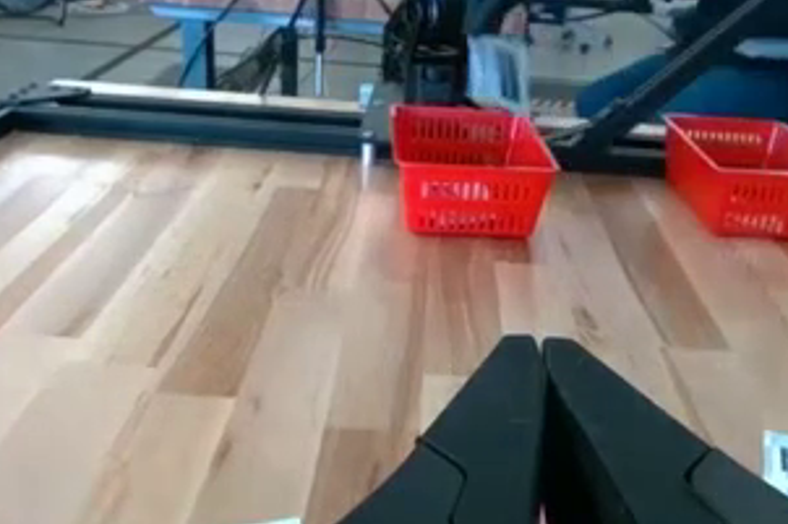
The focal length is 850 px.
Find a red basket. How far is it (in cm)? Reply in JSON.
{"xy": [463, 142], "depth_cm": 70.9}
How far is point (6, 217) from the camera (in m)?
0.587
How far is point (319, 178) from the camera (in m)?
0.702
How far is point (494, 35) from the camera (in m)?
0.562
